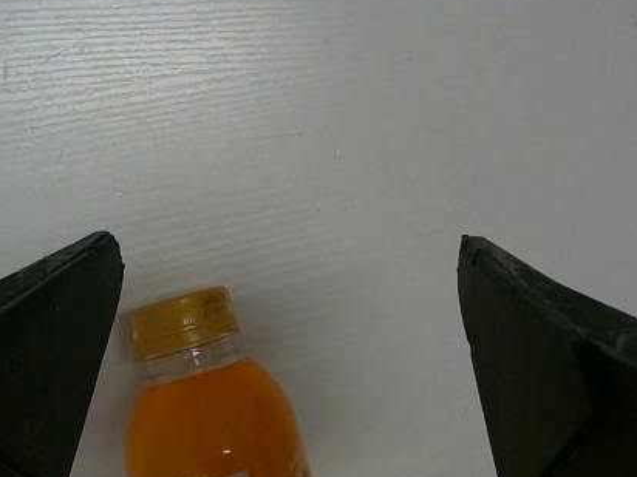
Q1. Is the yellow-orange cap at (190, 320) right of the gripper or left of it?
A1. Left, that's it.

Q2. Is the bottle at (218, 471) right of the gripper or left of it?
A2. Left, that's it.

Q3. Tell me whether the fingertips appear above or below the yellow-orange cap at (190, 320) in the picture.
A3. The fingertips appear above the yellow-orange cap at (190, 320) in the picture.

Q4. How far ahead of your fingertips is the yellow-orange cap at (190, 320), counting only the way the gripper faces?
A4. That'd be 1.5 centimetres.

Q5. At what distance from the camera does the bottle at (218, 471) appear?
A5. About 19.4 centimetres from the camera.

